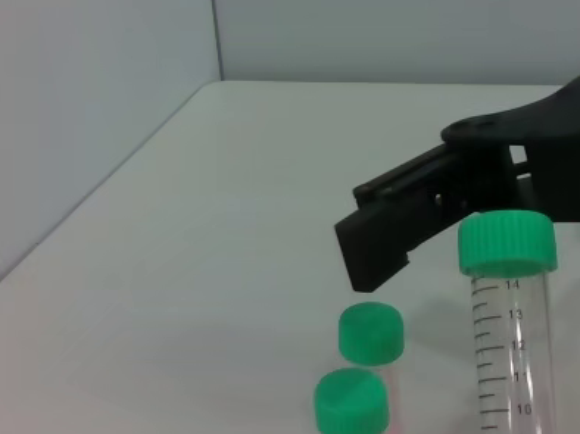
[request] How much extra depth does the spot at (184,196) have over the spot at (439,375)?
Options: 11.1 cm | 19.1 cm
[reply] 19.1 cm
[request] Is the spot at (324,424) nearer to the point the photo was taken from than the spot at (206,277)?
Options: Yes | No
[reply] Yes
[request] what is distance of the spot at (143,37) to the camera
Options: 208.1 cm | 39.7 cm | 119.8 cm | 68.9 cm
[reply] 68.9 cm
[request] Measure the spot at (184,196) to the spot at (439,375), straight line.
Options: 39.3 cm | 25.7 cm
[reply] 25.7 cm
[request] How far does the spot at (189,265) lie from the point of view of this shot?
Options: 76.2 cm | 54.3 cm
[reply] 54.3 cm
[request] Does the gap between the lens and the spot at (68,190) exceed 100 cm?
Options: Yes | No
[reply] No
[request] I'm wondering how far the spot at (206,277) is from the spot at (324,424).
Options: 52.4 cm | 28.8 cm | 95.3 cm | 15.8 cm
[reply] 28.8 cm
